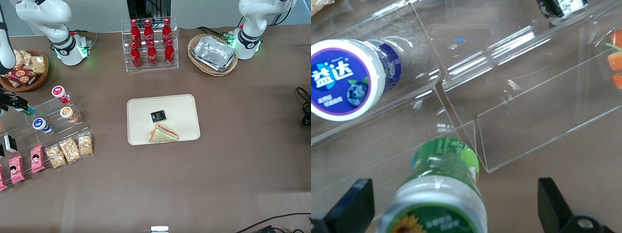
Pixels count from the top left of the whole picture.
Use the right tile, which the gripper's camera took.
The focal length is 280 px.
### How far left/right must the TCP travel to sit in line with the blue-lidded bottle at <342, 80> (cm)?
7.8 to the left

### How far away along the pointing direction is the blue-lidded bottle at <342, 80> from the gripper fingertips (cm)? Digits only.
3.5

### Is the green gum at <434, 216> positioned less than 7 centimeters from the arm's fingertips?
yes

